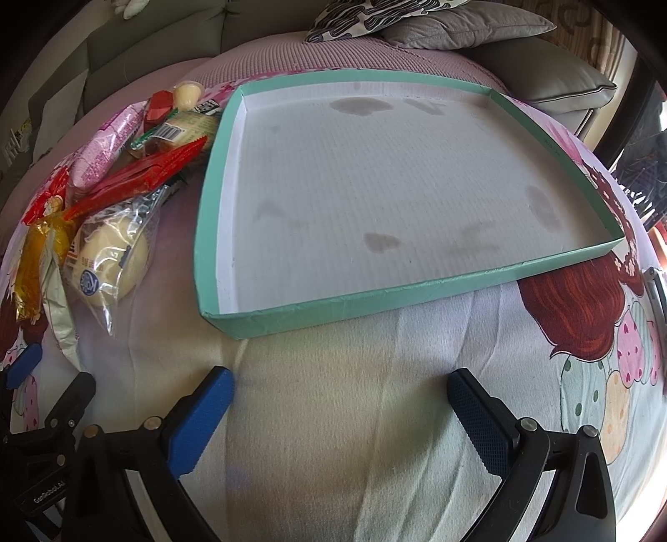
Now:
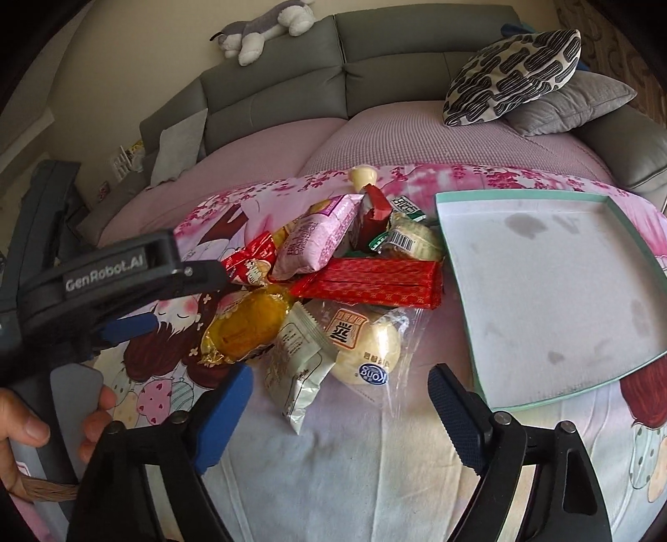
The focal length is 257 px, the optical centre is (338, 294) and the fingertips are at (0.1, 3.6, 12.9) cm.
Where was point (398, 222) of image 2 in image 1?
[175, 116]
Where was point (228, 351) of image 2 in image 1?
[32, 300]
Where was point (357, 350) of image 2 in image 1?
[80, 257]
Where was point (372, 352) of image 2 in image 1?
[88, 255]
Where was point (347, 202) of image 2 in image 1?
[129, 113]
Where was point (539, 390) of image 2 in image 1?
[348, 290]
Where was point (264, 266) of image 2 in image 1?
[56, 200]
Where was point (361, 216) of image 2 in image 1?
[144, 123]
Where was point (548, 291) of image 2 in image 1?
[375, 161]
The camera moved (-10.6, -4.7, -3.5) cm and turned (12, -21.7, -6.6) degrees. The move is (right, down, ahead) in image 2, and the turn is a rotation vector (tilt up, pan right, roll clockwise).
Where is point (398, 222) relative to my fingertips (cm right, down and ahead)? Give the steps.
In image 1: (175, 116)
Lens distortion: too large to triangulate
Depth ≈ 23.0 cm
Right of the camera ≈ 5.7 cm
Down from the camera ≈ -6.8 cm
Offset = (right, down, depth) − fingertips = (5.7, -6.8, 23.0) − (0.1, 3.6, 12.9) = (5.6, -10.4, 10.1) cm
Between the fingers? no
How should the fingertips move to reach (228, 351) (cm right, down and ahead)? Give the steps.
In image 1: (32, 300)
Lens distortion: too large to triangulate
Depth ≈ 21.0 cm
Right of the camera ≈ -9.7 cm
Down from the camera ≈ 5.0 cm
Offset = (right, down, depth) − fingertips = (-9.7, 5.0, 21.0) − (0.1, 3.6, 12.9) = (-9.8, 1.4, 8.1) cm
Between the fingers? no
